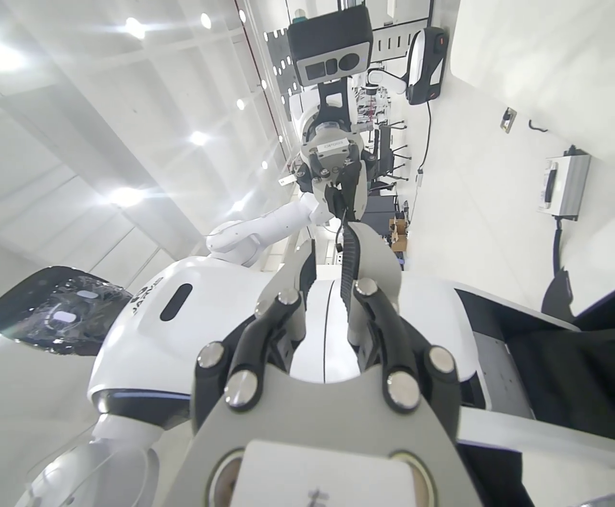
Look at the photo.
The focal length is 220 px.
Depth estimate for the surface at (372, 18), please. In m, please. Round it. Approximately 2.54 m
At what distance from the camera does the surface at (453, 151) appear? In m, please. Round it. Approximately 2.14 m
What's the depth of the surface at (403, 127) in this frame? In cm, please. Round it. Approximately 416 cm
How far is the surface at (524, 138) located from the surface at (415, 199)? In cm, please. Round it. Approximately 257 cm
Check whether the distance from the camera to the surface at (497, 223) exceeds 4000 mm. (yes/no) No
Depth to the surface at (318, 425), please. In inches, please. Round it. Approximately 2 in
